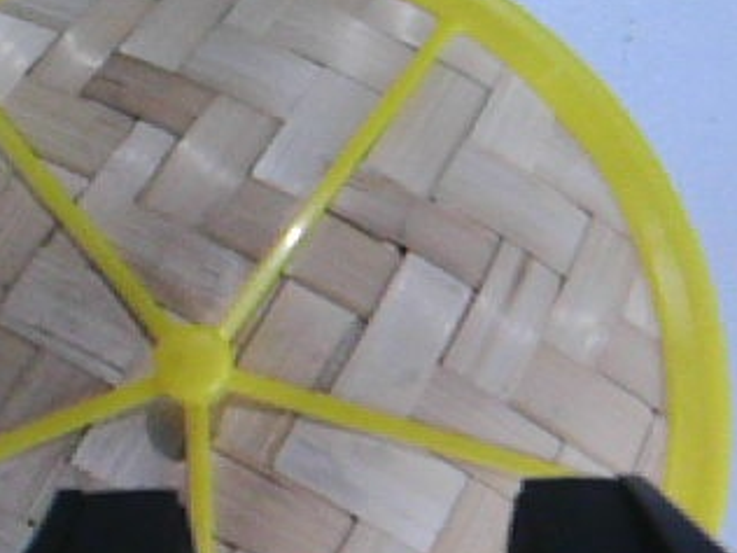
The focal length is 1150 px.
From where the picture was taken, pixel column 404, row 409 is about 21.6 cm away.
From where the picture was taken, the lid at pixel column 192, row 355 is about 20.7 cm away.
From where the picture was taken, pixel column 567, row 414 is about 22.3 cm away.
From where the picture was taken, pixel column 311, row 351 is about 21.7 cm away.
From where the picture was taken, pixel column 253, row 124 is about 23.0 cm away.
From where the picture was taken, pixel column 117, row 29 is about 23.7 cm away.
